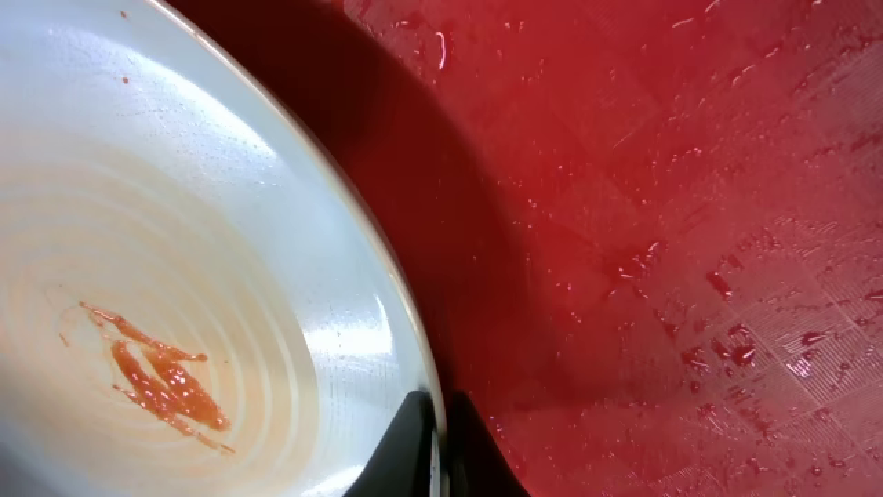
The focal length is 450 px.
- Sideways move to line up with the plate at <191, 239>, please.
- Approximately 2.0 in to the left.
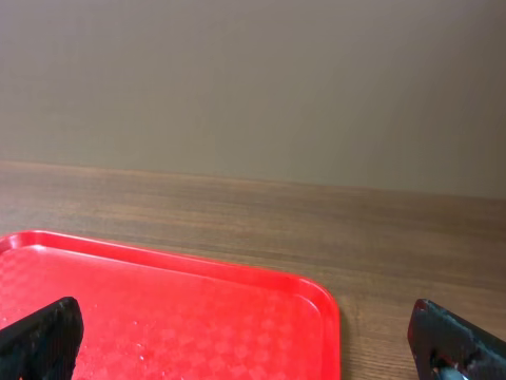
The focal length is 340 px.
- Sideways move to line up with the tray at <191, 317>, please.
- Approximately 2.1 in to the left.
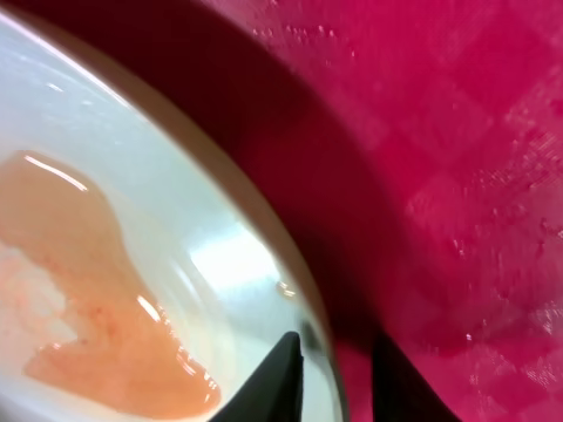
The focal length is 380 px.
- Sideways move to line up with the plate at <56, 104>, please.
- Approximately 2.2 in to the left.
